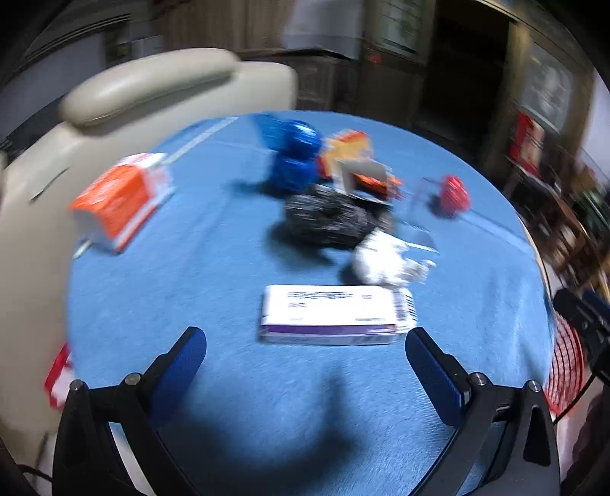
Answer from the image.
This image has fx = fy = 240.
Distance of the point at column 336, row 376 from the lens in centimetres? approx. 15.7 cm
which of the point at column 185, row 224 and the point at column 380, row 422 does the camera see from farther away the point at column 185, row 224
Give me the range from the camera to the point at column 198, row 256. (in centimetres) approx. 22.4 cm
